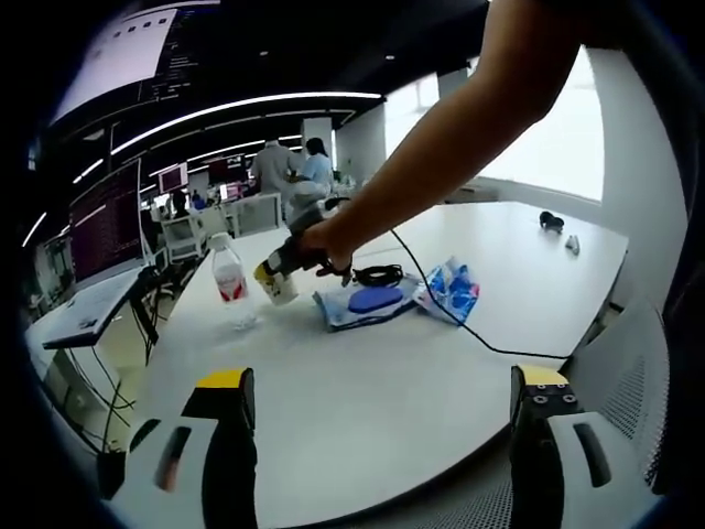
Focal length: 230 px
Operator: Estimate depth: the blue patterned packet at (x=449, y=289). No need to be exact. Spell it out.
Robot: Forty-one centimetres
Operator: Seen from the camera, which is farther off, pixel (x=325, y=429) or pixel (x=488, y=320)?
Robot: Pixel (x=488, y=320)
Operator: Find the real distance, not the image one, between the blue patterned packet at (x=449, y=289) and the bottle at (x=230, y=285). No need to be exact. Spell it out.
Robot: Thirty-nine centimetres
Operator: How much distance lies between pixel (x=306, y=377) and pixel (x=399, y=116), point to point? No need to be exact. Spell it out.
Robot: Four hundred seventy-five centimetres
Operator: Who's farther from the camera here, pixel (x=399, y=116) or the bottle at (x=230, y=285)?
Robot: Pixel (x=399, y=116)
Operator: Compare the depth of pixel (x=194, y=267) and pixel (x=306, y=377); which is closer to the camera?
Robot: Pixel (x=306, y=377)
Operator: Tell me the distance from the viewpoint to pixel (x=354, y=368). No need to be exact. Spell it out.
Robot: Thirty centimetres
